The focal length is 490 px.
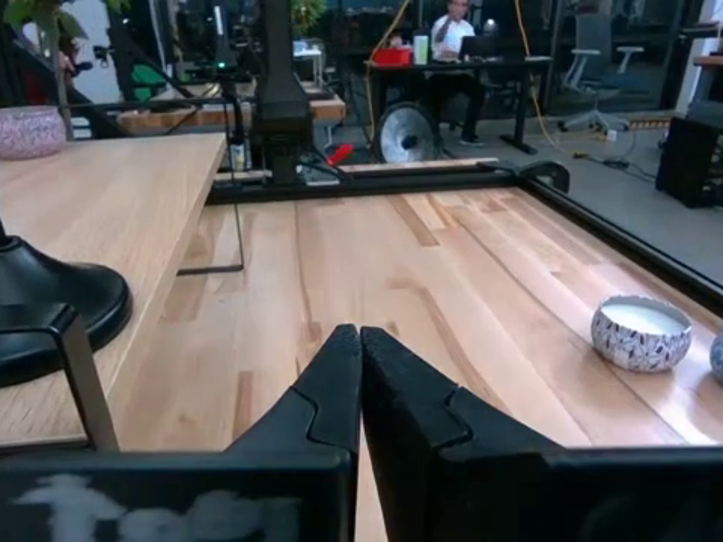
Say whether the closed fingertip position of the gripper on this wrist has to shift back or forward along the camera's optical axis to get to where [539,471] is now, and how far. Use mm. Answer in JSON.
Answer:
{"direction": "back", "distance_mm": 70}

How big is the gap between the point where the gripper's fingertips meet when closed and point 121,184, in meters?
0.267

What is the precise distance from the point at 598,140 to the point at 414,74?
6.324 feet

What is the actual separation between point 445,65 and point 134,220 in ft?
12.777

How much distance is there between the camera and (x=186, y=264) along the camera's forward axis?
537mm

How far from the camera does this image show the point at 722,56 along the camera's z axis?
10.829 ft

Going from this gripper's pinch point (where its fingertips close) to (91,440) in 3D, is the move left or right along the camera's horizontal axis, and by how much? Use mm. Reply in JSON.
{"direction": "left", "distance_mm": 62}

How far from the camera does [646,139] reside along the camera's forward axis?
4661 mm

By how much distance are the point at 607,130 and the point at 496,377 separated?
509.7 centimetres

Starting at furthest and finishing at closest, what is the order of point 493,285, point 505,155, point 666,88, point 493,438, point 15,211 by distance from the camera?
1. point 666,88
2. point 505,155
3. point 493,285
4. point 15,211
5. point 493,438

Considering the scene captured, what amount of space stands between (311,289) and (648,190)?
3.666m

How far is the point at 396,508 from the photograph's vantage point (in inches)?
3.10

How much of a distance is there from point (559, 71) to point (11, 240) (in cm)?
557.8

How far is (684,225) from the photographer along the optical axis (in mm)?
2940

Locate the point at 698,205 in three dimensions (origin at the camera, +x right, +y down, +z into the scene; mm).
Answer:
(2080, -407, 3176)

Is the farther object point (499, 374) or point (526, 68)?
point (526, 68)

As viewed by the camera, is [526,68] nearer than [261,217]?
No

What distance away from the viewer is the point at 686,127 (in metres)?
3.198

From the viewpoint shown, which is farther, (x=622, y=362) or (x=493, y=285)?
(x=493, y=285)

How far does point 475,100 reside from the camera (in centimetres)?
449.0

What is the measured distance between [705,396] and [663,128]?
5.293m

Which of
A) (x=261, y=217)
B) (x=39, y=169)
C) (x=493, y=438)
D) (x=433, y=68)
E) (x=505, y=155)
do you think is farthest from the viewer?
(x=505, y=155)

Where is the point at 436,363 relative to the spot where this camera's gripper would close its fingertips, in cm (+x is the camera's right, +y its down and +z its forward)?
(5.5, 5.3, 27.0)

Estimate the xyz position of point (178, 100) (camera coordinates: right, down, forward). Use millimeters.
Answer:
(-645, -602, 1664)

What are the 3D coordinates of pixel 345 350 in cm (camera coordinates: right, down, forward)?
(-0.3, 1.5, 9.1)

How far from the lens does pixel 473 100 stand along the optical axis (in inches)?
176.87

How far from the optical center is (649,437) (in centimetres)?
31.5
